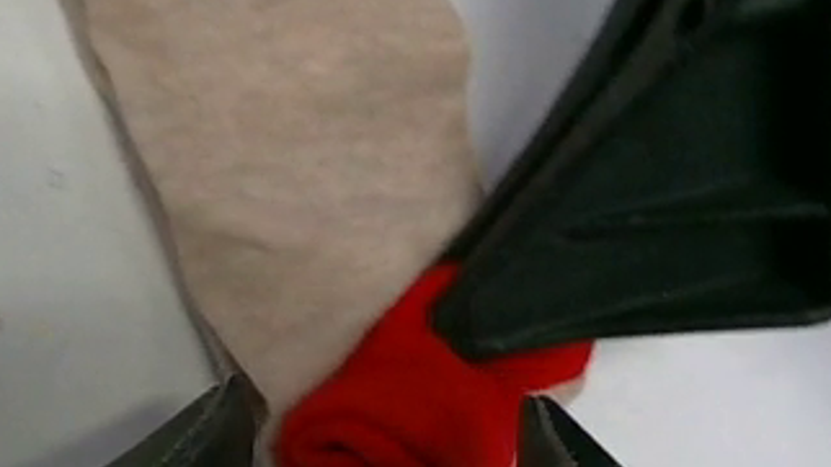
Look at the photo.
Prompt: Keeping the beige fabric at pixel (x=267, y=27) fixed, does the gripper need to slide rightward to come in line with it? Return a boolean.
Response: false

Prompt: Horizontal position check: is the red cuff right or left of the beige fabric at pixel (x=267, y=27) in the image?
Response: right

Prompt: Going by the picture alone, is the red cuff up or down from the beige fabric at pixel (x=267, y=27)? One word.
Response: down

